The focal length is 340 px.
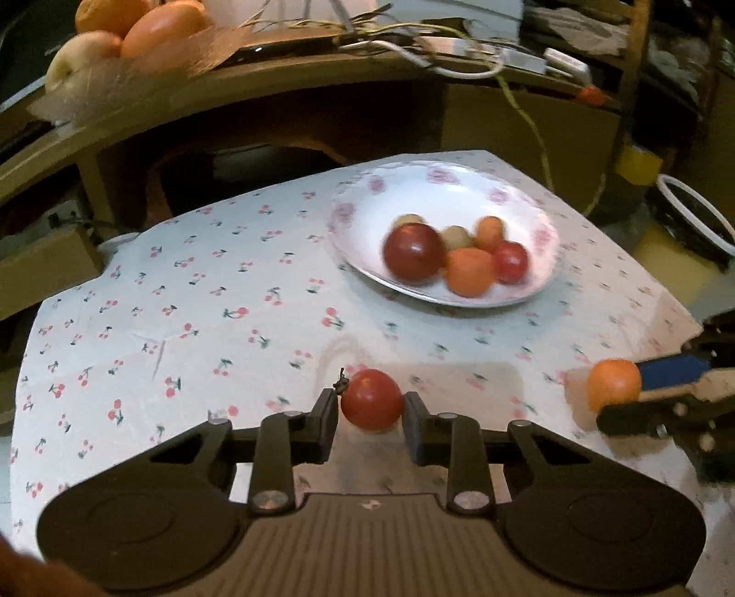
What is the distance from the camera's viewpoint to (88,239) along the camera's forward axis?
23.2 centimetres

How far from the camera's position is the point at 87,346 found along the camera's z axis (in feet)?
0.648

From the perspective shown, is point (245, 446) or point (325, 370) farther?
point (325, 370)

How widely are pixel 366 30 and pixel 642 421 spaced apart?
21.39 inches

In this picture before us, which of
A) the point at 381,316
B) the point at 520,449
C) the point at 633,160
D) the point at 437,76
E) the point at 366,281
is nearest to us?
the point at 520,449

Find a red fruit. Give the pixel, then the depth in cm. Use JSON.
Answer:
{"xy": [372, 399], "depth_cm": 14.1}

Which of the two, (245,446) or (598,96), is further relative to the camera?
(598,96)

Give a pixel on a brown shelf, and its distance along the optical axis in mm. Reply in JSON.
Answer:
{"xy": [257, 92], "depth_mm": 251}

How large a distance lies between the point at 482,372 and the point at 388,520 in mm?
159

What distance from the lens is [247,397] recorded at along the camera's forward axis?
185 mm

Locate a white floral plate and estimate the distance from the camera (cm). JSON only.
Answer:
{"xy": [440, 193], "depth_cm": 30.3}

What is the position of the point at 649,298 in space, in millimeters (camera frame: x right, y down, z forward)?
(259, -18, 237)

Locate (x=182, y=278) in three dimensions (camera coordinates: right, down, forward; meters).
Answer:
(-0.152, -0.032, 0.247)

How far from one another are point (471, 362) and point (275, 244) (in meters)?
0.181

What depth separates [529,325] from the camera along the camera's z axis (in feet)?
0.726

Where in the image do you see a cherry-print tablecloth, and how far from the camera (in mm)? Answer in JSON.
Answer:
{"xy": [193, 294], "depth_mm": 236}

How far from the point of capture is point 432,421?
0.364ft

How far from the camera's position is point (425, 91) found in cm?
37.2

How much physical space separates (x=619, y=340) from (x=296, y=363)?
9.28 inches

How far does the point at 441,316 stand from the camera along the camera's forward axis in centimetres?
22.7

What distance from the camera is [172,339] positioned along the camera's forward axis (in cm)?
20.8
